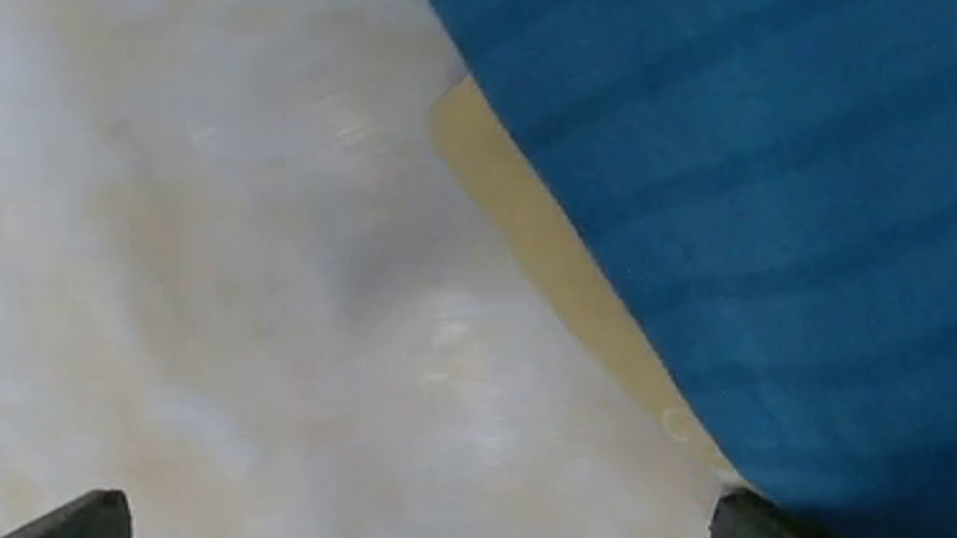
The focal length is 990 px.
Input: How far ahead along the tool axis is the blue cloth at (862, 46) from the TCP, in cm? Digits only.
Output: 0.6
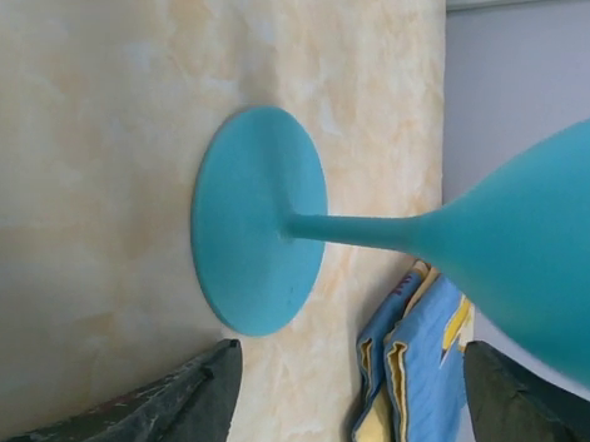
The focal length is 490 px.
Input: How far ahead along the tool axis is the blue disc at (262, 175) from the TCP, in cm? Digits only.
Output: 4.4
